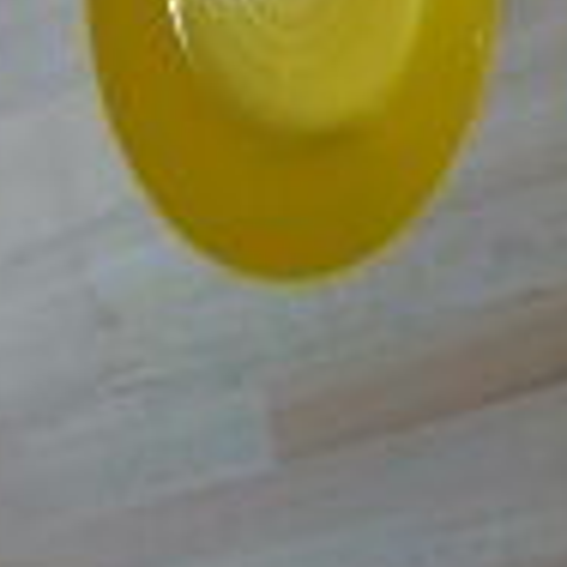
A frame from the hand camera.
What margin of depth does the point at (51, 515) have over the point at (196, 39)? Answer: approximately 9.0 cm
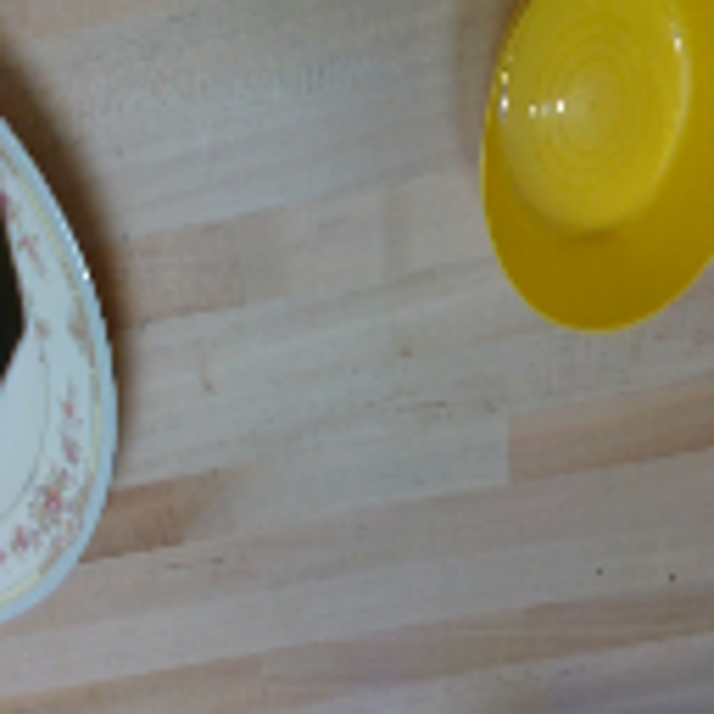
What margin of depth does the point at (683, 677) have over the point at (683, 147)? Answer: approximately 13.2 cm
